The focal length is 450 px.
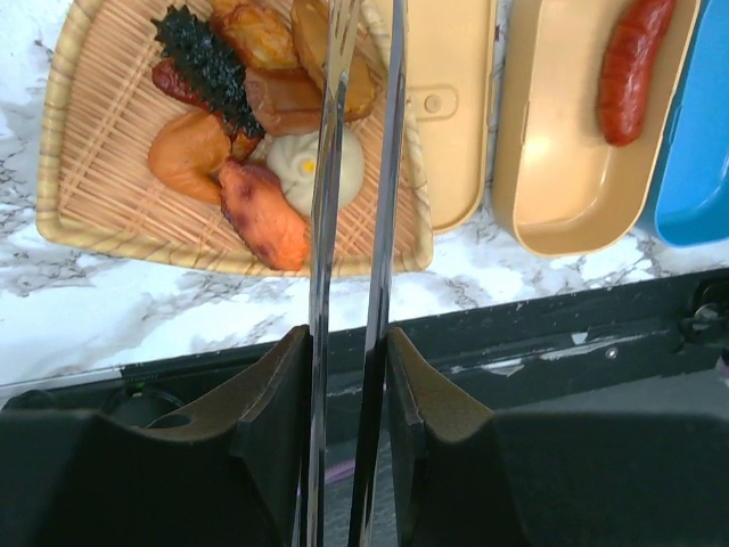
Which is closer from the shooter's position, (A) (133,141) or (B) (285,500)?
(B) (285,500)

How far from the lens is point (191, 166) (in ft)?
0.84

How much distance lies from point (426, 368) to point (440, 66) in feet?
0.78

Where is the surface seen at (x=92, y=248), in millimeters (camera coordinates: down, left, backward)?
(-17, 160, -257)

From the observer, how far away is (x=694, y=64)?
1.024 ft

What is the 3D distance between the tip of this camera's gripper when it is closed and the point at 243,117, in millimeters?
148

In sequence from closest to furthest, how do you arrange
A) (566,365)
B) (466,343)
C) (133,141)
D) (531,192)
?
(133,141)
(531,192)
(466,343)
(566,365)

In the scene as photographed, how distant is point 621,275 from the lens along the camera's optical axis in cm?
39.9

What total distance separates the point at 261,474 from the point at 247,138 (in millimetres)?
233

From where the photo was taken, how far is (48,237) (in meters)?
0.24

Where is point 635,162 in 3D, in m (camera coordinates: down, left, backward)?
(-0.083, -0.190, -0.314)

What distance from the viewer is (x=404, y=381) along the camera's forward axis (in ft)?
0.32

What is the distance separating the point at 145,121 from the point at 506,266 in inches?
11.07

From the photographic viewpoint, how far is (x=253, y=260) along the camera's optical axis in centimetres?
28.8

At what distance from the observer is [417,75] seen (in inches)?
11.03

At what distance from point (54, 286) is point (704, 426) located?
365 mm

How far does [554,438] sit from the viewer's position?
0.03 metres

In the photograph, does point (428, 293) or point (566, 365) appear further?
point (566, 365)

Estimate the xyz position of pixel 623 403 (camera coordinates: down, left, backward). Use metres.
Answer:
(0.136, -0.277, -0.480)

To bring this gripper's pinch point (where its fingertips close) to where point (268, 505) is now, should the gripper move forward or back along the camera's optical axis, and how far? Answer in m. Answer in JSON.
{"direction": "back", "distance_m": 0.064}

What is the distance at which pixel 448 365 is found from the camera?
40.7 centimetres

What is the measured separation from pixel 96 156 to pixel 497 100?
0.25 metres

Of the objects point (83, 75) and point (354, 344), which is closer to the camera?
point (83, 75)

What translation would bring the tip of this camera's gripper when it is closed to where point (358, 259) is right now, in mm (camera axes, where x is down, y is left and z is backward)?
(-31, 0, -138)

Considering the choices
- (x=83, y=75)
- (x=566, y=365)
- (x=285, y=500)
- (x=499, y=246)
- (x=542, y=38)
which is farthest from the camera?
(x=566, y=365)

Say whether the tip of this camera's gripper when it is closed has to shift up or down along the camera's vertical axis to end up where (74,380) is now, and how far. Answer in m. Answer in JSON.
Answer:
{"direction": "down", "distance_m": 0.059}

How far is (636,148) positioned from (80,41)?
13.71 inches
